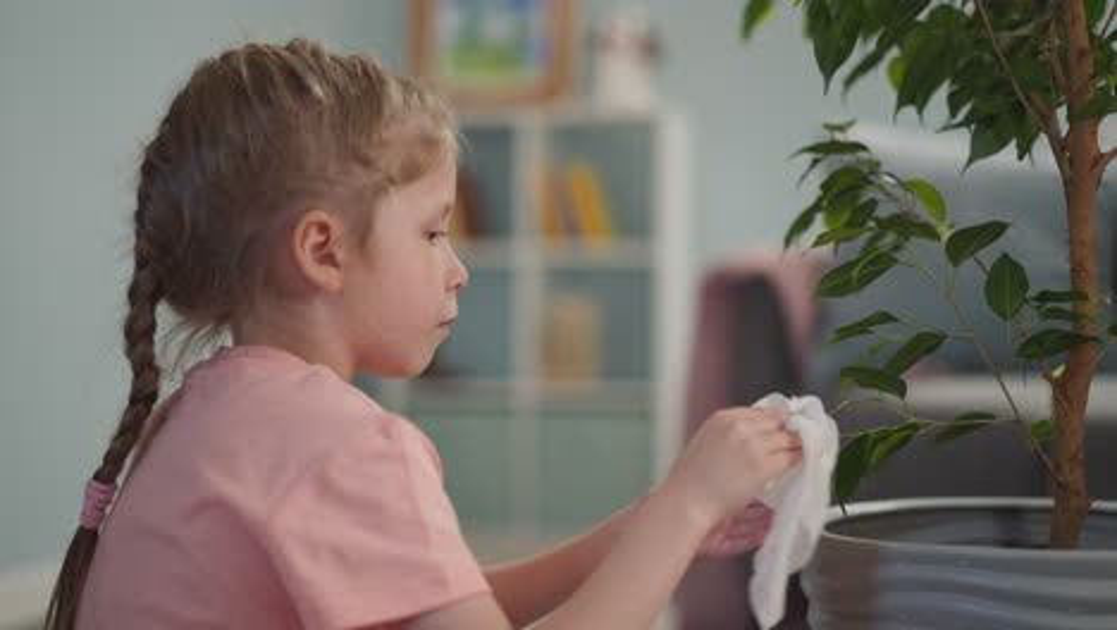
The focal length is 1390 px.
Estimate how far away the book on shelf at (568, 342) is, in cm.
394.1
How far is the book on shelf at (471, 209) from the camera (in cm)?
401.2
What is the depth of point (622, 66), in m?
3.94
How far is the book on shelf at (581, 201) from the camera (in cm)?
392.0
